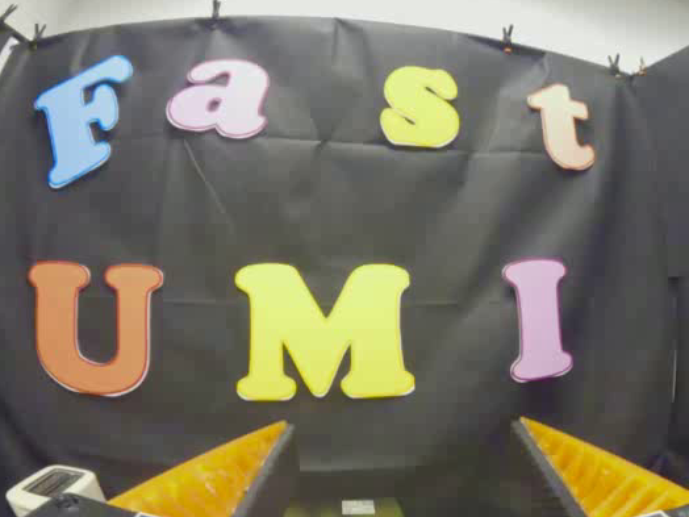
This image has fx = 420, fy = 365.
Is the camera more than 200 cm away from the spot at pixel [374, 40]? no
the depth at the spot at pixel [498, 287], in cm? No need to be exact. It's about 85 cm away.
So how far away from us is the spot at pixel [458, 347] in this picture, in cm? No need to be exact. Its depth is about 82 cm.
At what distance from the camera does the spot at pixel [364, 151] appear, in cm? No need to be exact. The spot at pixel [364, 151] sits about 89 cm away.
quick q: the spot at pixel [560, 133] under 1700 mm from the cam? yes
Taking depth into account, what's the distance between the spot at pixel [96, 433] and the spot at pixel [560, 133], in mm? Straight line: 1353 mm.
